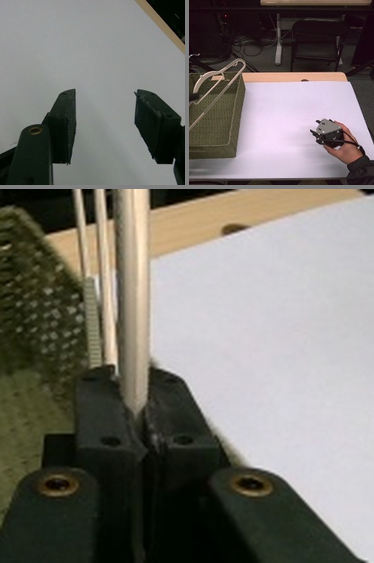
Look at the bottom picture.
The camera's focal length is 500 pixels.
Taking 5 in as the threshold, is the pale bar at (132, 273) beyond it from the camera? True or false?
False

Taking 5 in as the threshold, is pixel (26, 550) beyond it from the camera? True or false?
False

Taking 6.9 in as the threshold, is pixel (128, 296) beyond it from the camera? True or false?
False

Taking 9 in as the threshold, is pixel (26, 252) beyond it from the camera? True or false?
True

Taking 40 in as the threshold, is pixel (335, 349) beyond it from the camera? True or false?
False

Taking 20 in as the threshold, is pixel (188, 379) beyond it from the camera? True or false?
False

